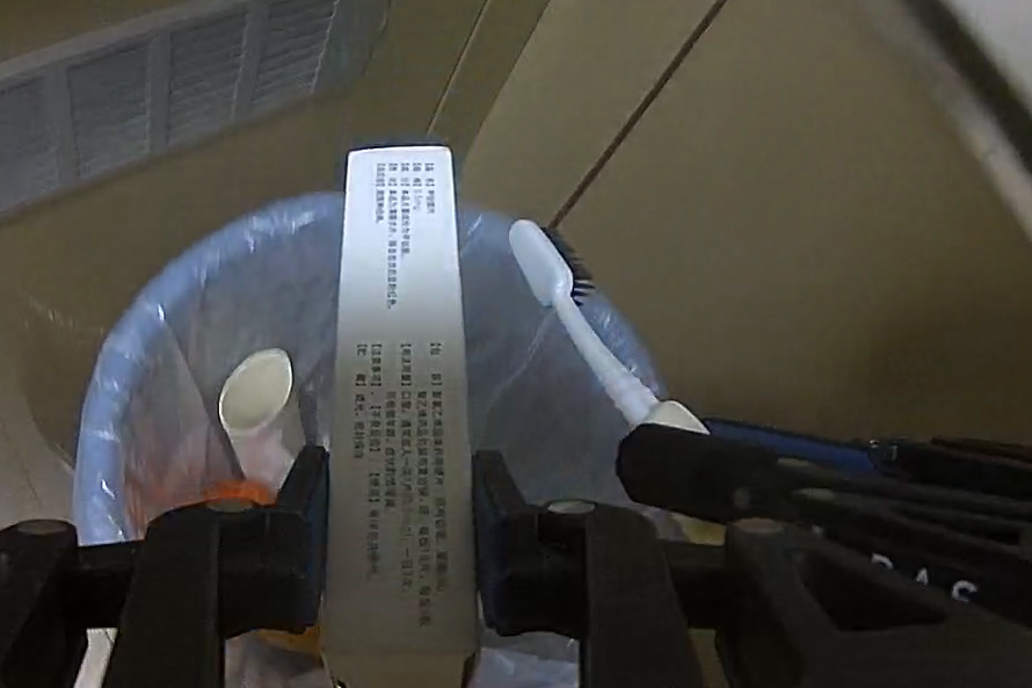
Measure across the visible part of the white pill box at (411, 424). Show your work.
True size ~ 2.4 cm
Opposite edges: (332, 426), (469, 424)
Size in pixels = sqrt((469 - 332)**2 + (426 - 424)**2) = 137 px
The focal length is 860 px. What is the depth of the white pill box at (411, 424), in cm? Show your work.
Distance = focal length * true size / size in pixels = 860 * 2.4 / 137 = 15.1 cm
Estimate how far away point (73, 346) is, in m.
0.430
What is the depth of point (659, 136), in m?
0.377
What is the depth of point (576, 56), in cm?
40.4
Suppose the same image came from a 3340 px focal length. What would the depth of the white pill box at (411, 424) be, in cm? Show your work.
Distance = focal length * true size / size in pixels = 3340 * 2.4 / 137 = 58.5 cm
